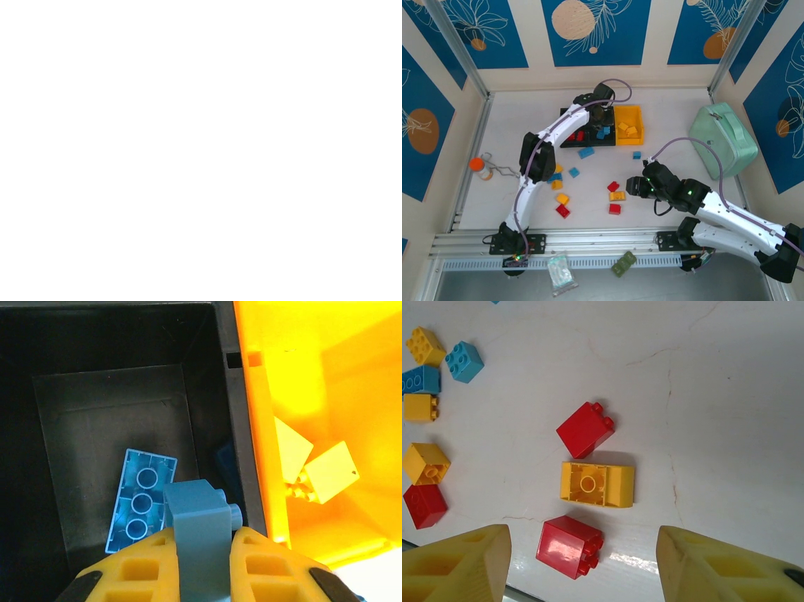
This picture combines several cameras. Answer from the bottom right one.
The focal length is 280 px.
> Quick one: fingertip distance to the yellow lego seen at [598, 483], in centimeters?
12 cm
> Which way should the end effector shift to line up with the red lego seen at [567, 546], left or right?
Left
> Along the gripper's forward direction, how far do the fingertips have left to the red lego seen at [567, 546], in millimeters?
82 mm
